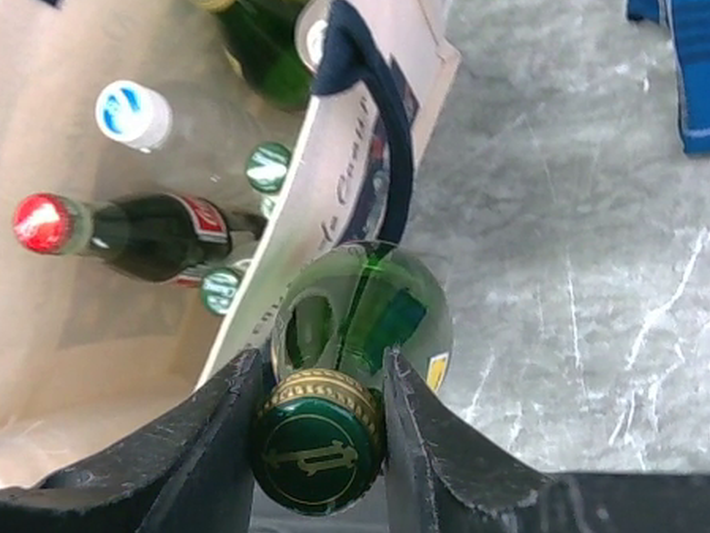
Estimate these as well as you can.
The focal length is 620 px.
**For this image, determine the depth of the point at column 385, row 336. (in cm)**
18.7 cm

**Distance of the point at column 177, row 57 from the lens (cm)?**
38.7 cm

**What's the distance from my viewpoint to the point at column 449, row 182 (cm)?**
47.8 cm

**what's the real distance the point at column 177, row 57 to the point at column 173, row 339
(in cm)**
22.8 cm

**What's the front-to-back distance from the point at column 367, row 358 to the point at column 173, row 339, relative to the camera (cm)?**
33.5 cm

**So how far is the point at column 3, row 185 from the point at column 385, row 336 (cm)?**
23.4 cm

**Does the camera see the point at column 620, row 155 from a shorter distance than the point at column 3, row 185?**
no

